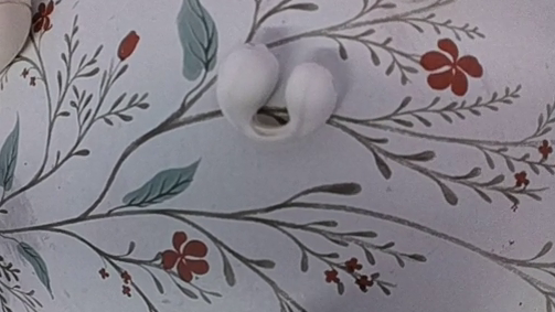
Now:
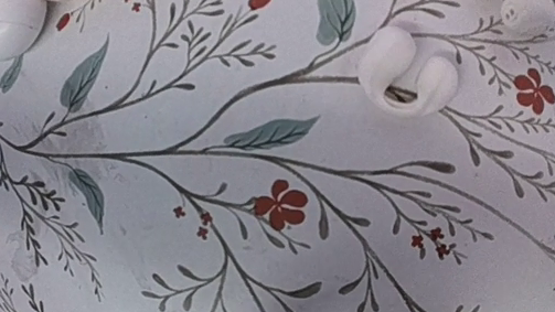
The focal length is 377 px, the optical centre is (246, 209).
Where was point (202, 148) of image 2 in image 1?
[107, 210]
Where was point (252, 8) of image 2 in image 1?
[121, 58]
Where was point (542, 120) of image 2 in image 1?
[468, 102]
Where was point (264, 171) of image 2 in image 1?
[162, 225]
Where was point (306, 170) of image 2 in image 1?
[199, 218]
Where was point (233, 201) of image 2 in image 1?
[143, 258]
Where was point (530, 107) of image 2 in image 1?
[448, 89]
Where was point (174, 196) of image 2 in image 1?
[97, 259]
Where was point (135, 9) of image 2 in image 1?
[32, 83]
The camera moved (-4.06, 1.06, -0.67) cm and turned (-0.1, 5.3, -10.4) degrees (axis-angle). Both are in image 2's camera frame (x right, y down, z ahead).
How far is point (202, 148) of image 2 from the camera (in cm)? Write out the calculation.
Same point in image 1: (107, 210)
Lens distortion: too large to triangulate
Depth ~ 11.8 cm
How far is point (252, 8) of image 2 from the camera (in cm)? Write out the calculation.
Same point in image 1: (121, 58)
Lens distortion: too large to triangulate
Depth ~ 10.8 cm
